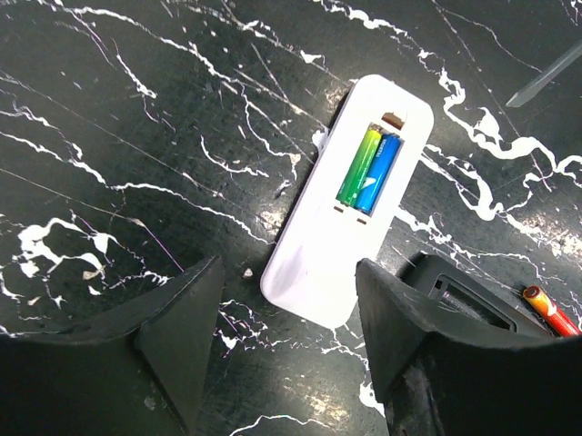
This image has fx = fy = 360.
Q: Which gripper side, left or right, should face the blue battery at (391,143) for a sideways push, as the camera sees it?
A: right
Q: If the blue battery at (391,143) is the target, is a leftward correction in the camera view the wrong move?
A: yes
